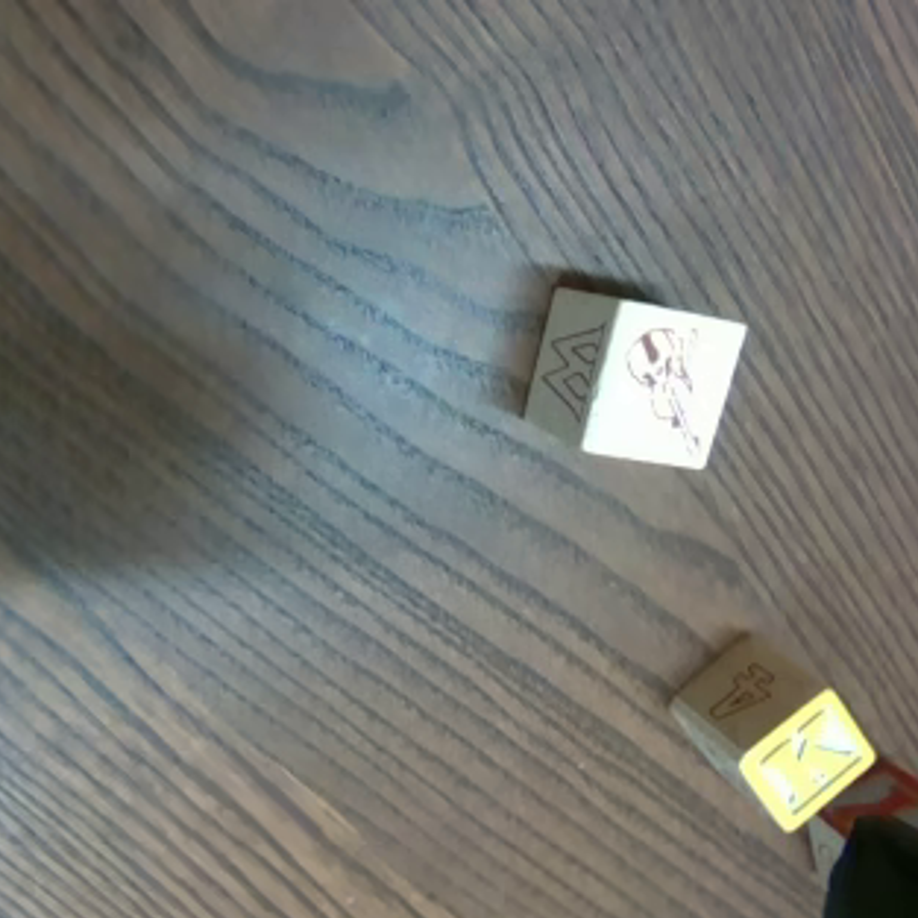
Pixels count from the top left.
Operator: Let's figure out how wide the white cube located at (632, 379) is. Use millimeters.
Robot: 37
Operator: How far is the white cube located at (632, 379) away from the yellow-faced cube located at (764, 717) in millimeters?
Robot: 97
